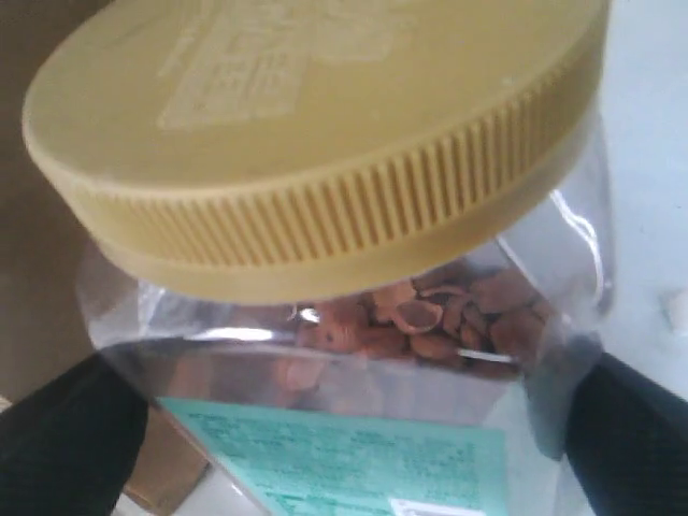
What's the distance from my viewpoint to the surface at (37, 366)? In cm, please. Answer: It's about 13.0 cm away.
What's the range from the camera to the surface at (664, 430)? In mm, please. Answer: Around 81 mm.
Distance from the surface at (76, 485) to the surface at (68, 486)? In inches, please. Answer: Around 0.1 in.
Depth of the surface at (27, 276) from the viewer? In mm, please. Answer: Somewhere near 121 mm.
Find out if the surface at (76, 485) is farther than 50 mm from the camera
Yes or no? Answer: Yes
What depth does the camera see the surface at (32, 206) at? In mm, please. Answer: Roughly 116 mm from the viewpoint.
